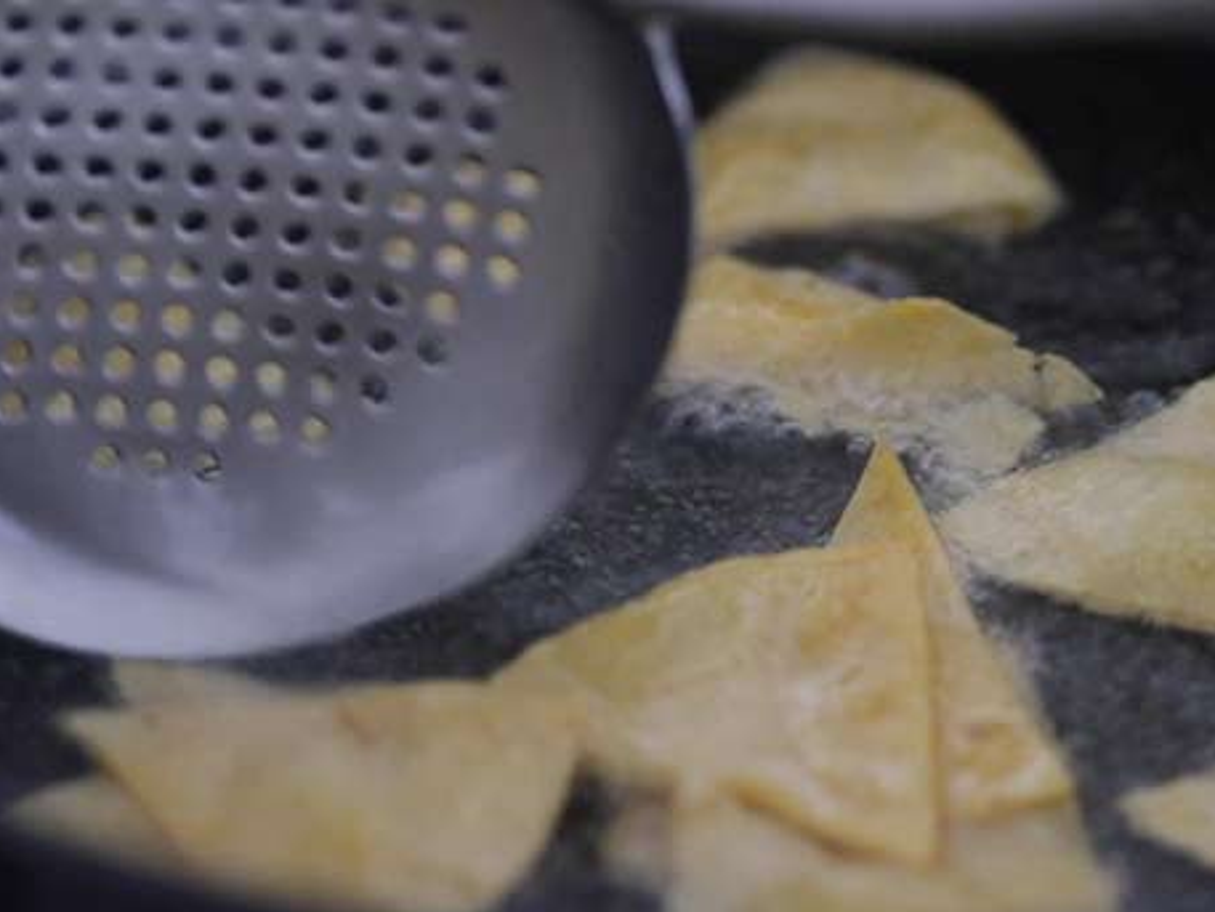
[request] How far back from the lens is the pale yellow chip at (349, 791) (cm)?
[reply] 51.3
